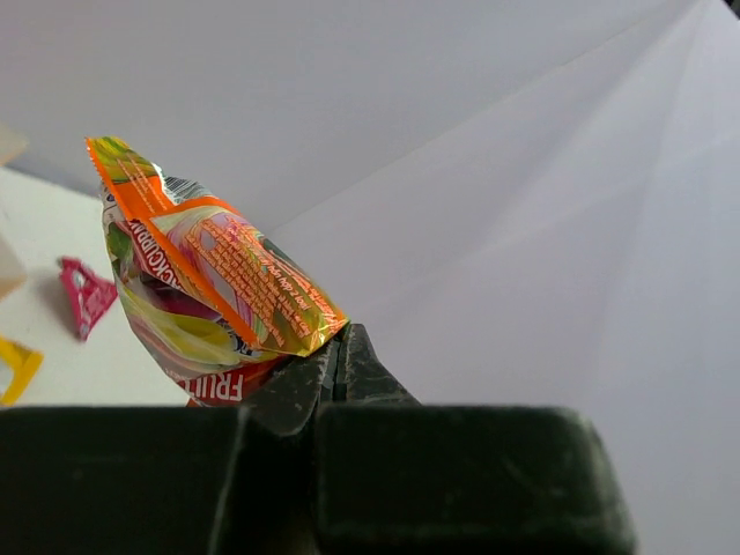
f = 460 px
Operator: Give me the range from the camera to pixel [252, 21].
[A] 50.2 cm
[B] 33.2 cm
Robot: A
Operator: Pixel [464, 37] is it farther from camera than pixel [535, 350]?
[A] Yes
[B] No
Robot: B
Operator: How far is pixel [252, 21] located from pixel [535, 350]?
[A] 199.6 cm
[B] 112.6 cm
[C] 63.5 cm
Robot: C
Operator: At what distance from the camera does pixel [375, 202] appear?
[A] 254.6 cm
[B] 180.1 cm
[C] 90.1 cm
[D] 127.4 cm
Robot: C
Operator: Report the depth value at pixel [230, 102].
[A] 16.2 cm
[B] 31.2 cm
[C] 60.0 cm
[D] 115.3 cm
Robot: C
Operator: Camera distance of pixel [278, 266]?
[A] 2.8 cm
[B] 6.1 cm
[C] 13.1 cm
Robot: C
